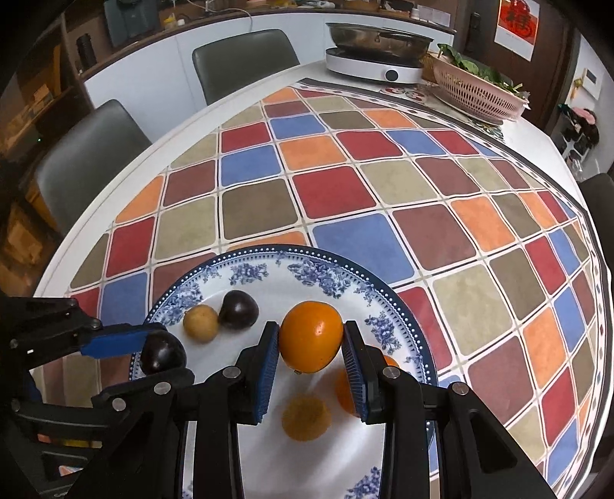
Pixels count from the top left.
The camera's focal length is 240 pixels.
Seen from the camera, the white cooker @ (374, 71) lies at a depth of 36 cm.
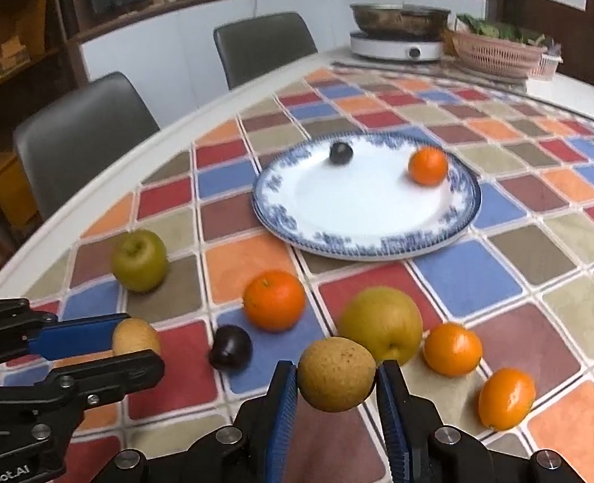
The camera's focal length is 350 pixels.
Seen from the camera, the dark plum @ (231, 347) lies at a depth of 19 cm.
